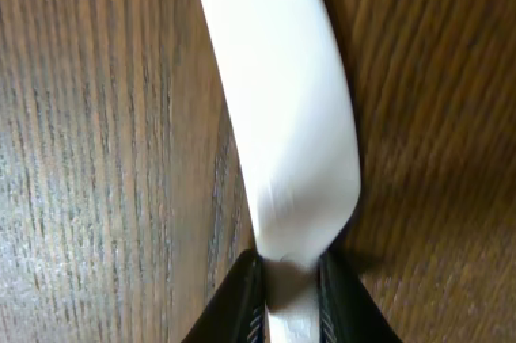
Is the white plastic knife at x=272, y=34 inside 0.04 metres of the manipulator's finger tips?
no

